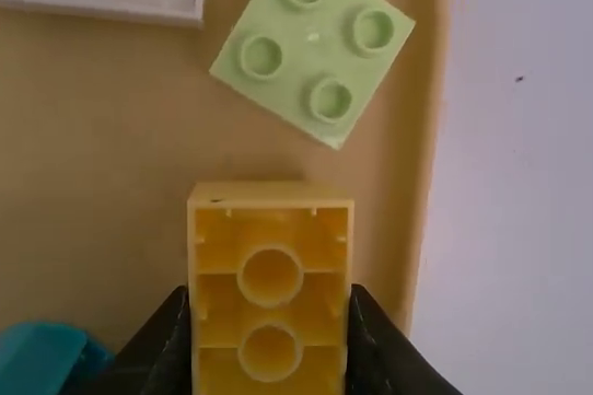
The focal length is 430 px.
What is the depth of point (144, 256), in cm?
10.8
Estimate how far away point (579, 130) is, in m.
0.117
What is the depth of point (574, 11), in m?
0.114
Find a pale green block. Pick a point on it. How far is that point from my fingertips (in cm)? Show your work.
Where the fingertips would meet: at (262, 312), depth ~ 9.5 cm
Pale green block: at (314, 43), depth ~ 8.8 cm
Forward = object depth - fingertip depth = 8.8 - 9.5 = -0.7 cm
Right of the fingertips ~ 1.1 cm
Down from the fingertips ~ -5.8 cm
Total distance = sqrt(forward**2 + right**2 + down**2) = sqrt((-0.7)**2 + 1.1**2 + (-5.8)**2) = 5.9 cm
